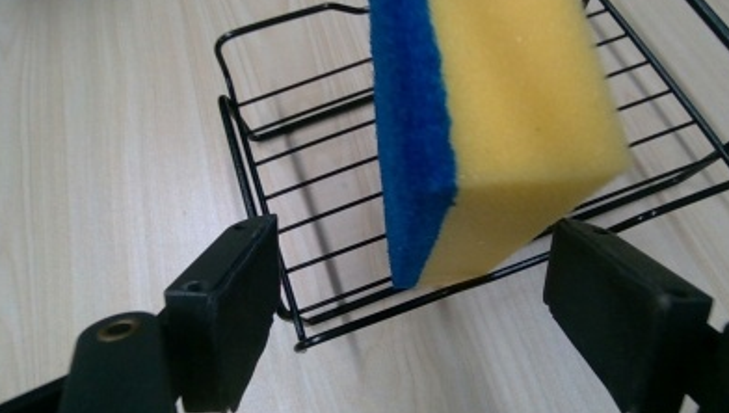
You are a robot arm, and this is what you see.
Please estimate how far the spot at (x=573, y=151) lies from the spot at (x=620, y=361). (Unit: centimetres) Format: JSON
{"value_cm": 4.2}
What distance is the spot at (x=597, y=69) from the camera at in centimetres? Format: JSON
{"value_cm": 6.4}
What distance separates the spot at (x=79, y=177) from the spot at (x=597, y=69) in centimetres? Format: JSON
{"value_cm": 26.7}
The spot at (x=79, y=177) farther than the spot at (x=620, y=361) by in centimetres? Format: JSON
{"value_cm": 16.4}
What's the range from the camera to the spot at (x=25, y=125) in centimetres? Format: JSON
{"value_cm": 25.5}
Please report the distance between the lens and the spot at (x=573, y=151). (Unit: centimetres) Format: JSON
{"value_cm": 6.0}
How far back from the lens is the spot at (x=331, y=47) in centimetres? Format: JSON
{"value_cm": 25.2}
